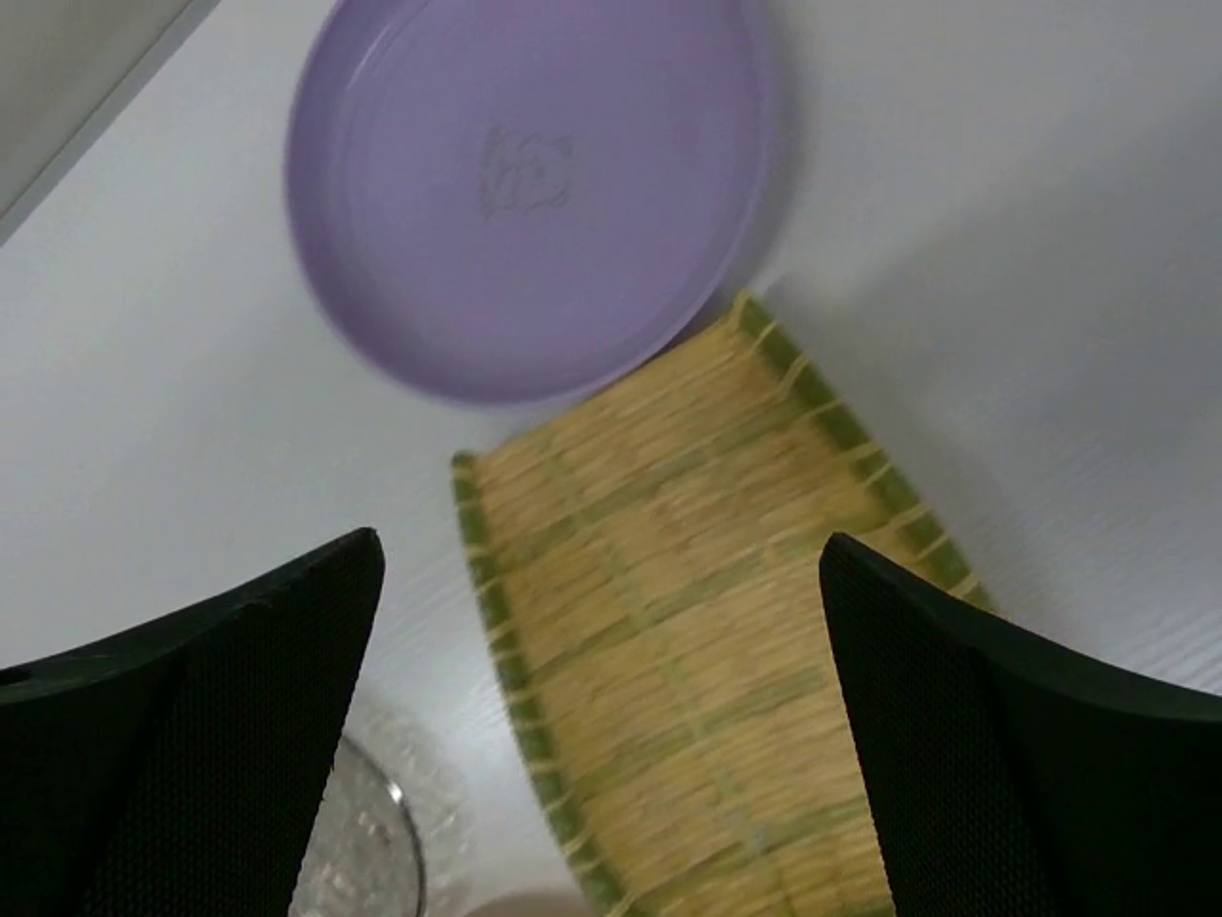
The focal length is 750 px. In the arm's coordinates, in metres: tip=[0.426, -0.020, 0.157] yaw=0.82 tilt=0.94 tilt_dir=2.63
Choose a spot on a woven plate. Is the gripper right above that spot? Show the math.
Woven plate: pixel (646, 533)
Going straight down, the gripper lands at: (722, 518)
Offset right in the image ≈ -0.029 m
Offset up in the image ≈ -0.006 m
Image right, in the arm's axes = (cos(yaw), sin(yaw)) = (cos(0.82), sin(0.82)) = (0.682, 0.731)
Image up, in the arm's axes = (-sin(yaw), cos(yaw)) = (-0.731, 0.682)
Move = offset right × image right + offset up × image up = -0.029 × (0.682, 0.731) + (-0.006) × (-0.731, 0.682) = (-0.015, -0.025) m
New position = tip + move = (0.426, -0.020) + (-0.015, -0.025) = (0.411, -0.045) m
Distance to move = √((-0.015)² + (-0.025)²) = 0.029 m
Lined up (within 0.02 m)? 0.029 ≥ 0.02, so no
